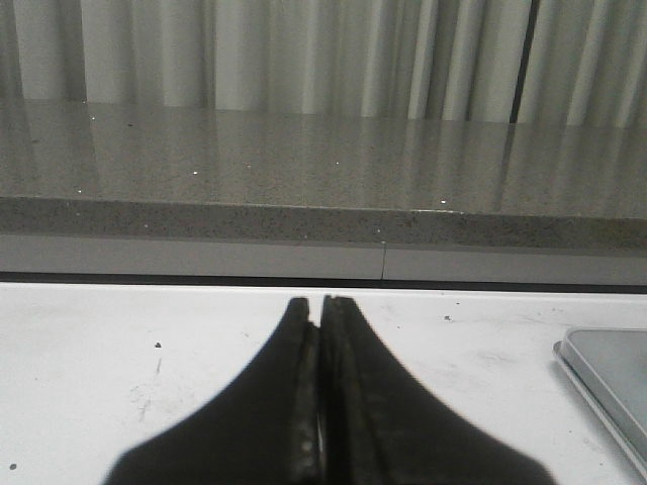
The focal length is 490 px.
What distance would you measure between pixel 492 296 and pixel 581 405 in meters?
0.175

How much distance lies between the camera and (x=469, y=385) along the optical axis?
1.352ft

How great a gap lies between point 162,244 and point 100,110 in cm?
56.4

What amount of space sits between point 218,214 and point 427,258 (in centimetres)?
23.4

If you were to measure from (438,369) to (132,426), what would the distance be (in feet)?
0.809

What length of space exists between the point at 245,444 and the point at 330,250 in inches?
19.23

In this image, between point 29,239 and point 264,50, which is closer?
point 29,239

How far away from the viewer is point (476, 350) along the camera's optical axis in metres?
0.461

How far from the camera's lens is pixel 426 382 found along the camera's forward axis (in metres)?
0.413

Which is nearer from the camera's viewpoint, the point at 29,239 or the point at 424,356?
the point at 424,356

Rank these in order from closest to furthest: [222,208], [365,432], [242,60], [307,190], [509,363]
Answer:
[365,432] → [509,363] → [222,208] → [307,190] → [242,60]

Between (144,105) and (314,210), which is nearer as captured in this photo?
(314,210)

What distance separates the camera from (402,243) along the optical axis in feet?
1.779

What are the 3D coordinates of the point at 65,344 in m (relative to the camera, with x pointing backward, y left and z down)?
(-0.434, 0.225, 0.108)

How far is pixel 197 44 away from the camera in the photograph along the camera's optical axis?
1.000 m

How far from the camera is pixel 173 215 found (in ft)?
1.695

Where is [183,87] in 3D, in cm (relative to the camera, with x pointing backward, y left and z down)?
(-101.4, 28.7, -27.0)

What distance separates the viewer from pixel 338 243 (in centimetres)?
54.3

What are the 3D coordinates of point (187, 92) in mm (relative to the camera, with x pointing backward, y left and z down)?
(-1023, 281, -262)

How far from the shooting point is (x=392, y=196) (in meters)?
0.566

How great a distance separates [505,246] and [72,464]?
44.6 centimetres

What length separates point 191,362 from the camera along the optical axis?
42.0 centimetres

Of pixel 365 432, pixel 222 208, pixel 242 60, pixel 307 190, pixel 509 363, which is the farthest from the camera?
pixel 242 60
